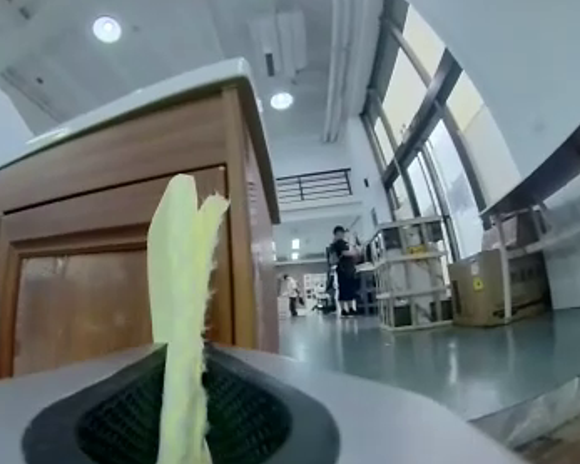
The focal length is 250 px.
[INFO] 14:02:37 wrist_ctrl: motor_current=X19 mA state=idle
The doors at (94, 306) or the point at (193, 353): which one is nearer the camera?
the point at (193, 353)
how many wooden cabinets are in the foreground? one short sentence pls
There is one wooden cabinet in the foreground.
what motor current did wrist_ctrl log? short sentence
The logged motor current is X19 mA.
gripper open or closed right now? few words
Closed, or very nearly.
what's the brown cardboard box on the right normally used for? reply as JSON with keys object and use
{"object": "cardboard box", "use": "packing, storing or shipping items"}
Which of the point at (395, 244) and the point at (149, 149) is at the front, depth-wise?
the point at (149, 149)
